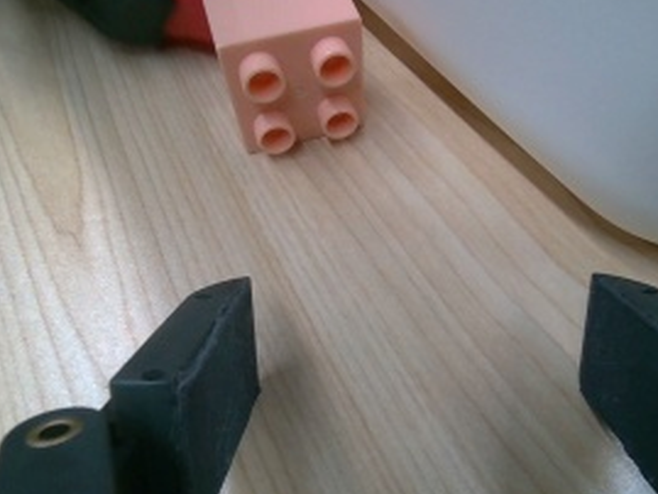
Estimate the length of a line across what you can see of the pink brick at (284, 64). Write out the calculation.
Physical size ≈ 3.1 cm
Edges: (226, 78), (359, 47)
Size in pixels = √((359 - 226)² + (78 - 47)²) = 137 px
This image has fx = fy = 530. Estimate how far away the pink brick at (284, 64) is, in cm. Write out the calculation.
Depth = focal length × physical size / size in pixels = 530 × 3.1 / 137 = 12.0 cm
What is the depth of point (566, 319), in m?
0.113
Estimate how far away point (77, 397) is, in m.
0.104
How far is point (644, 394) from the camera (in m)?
0.073
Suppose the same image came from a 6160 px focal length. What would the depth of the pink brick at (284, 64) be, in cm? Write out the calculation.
Depth = focal length × physical size / size in pixels = 6160 × 3.1 / 137 = 139.4 cm
